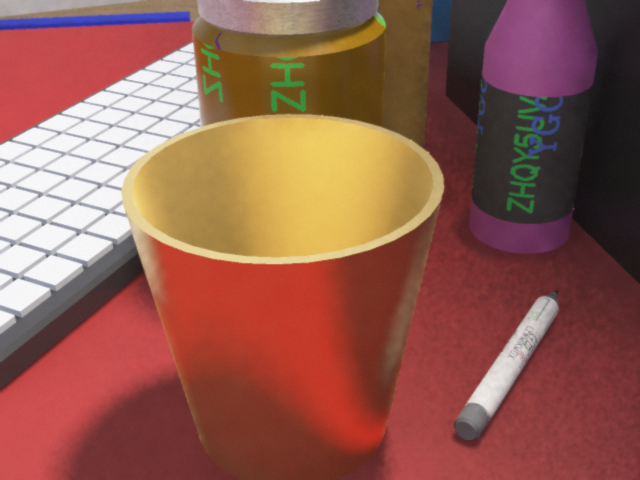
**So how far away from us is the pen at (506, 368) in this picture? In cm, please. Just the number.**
30.4

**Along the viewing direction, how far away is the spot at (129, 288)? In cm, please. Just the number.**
36.5

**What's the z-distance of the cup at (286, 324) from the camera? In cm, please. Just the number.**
22.5

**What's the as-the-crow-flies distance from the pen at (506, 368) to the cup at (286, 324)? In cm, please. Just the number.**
11.0

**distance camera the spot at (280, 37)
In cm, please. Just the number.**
30.2

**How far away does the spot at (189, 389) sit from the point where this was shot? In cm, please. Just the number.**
26.4

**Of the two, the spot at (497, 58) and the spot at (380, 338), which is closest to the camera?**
spot at (380, 338)

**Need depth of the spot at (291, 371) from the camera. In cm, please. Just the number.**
23.6

